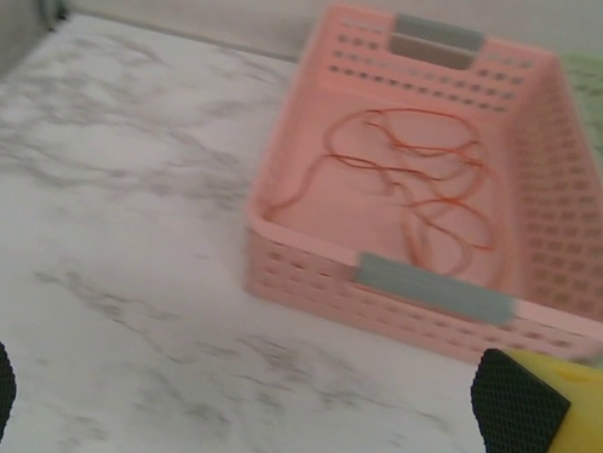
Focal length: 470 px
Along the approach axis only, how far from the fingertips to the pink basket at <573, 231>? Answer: 19.9cm.
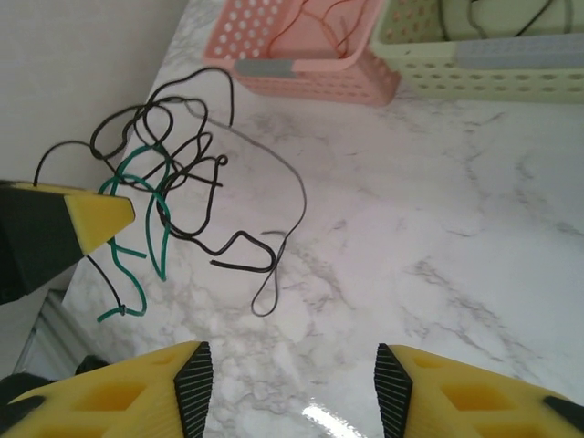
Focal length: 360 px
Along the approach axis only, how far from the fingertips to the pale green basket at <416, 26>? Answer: 27.5cm.
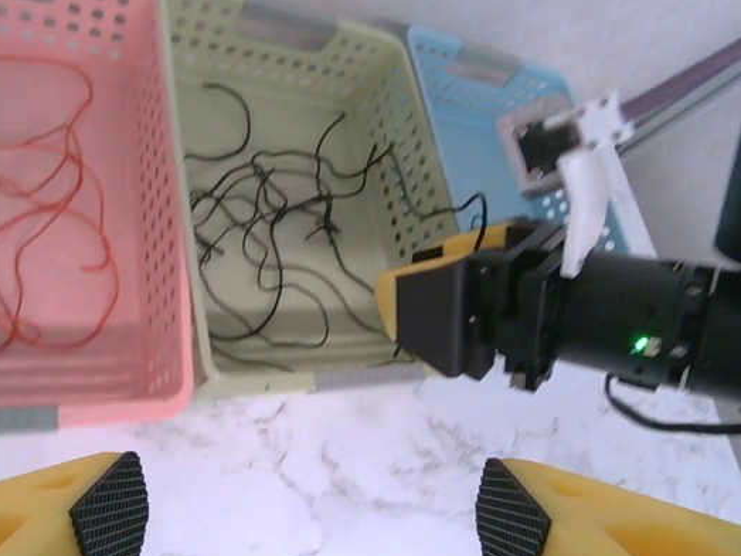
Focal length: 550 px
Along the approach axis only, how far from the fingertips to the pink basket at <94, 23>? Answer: 35.9cm.
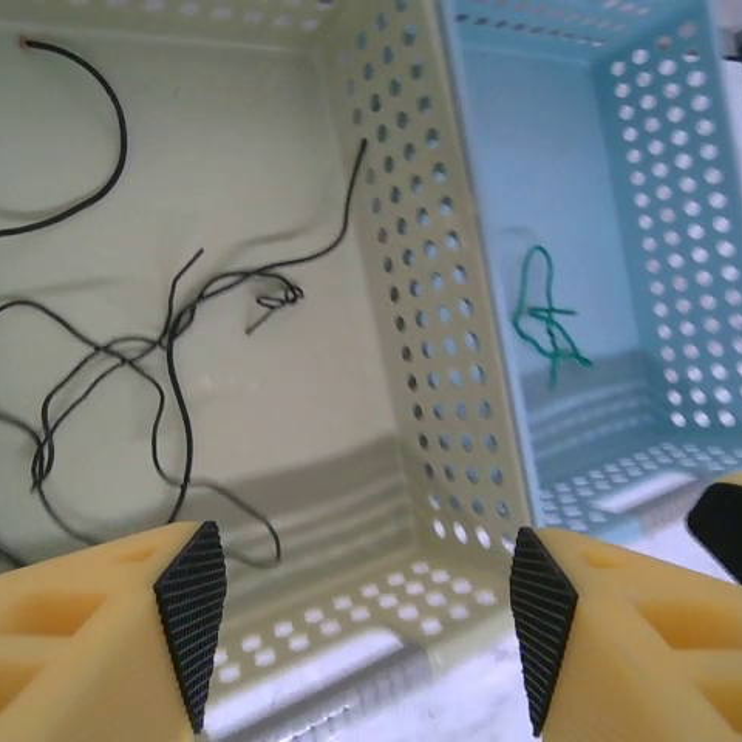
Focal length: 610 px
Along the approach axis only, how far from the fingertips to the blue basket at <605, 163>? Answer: 36.4cm.
